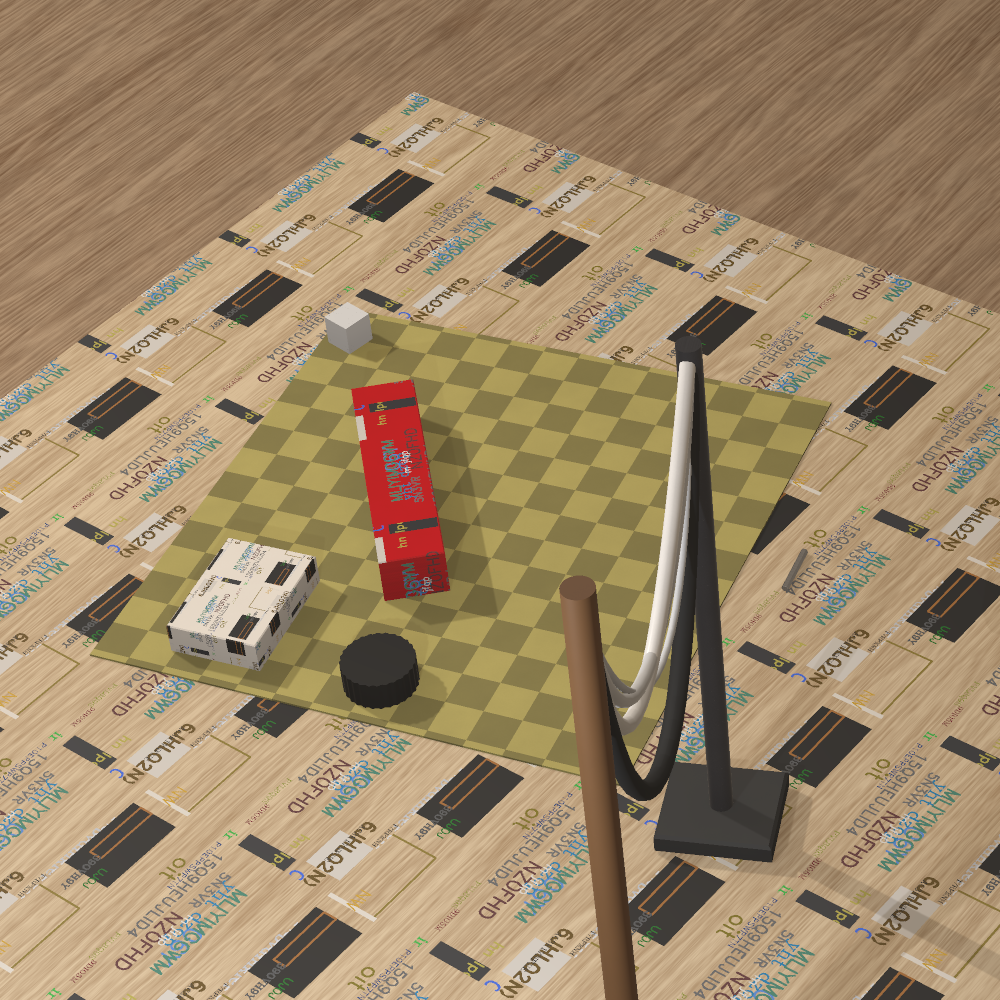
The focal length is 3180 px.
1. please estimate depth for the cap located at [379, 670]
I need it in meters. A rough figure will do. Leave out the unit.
2.1
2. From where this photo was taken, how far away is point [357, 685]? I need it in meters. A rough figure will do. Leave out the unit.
2.1
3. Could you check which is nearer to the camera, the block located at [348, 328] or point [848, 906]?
point [848, 906]
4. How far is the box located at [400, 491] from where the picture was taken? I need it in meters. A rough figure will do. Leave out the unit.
2.2
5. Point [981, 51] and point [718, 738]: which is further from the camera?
point [981, 51]
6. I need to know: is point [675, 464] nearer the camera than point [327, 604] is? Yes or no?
Yes.
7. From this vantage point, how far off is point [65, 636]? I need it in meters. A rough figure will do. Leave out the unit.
2.2
